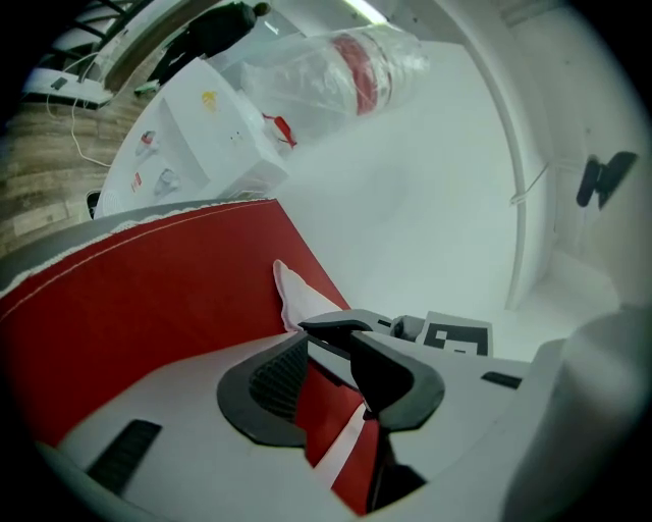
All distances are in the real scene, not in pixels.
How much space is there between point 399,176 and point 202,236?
0.622 m

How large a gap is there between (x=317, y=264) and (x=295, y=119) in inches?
16.82

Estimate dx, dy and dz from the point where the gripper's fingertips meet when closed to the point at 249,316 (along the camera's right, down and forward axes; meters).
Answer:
(-0.086, 0.002, 0.022)

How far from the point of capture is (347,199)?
1.728 feet

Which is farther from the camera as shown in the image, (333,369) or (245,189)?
(245,189)

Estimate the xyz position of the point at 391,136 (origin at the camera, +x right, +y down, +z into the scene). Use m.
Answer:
(0.224, -0.449, 0.456)

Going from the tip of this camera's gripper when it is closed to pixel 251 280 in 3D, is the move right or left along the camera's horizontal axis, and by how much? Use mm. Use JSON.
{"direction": "left", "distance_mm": 98}

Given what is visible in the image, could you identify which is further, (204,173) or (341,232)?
(341,232)

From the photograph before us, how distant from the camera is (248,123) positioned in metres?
0.180

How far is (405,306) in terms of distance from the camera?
0.757 metres

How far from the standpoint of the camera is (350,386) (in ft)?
0.375

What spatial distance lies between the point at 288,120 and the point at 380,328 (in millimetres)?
398

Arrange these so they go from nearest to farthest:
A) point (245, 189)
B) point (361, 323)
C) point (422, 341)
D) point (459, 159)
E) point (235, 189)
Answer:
point (422, 341) < point (361, 323) < point (235, 189) < point (245, 189) < point (459, 159)

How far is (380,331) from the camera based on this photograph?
0.153m

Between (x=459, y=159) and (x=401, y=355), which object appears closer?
(x=401, y=355)

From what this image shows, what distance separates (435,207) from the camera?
578mm

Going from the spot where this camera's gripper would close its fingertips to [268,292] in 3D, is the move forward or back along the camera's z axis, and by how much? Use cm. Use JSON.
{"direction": "forward", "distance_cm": 7.4}

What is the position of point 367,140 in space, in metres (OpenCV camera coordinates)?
(0.129, -0.415, 0.456)

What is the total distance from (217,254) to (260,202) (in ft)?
0.770

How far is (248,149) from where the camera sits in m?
0.191

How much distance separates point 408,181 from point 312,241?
437 mm

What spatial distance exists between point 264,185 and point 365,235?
0.392 meters

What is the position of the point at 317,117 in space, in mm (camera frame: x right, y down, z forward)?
(-29, -306, 266)

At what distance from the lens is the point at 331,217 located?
54.2cm

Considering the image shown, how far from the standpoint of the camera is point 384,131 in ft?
1.468

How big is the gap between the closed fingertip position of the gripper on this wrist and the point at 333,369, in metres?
0.055

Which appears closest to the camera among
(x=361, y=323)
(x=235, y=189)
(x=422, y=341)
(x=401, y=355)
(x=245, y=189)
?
(x=401, y=355)
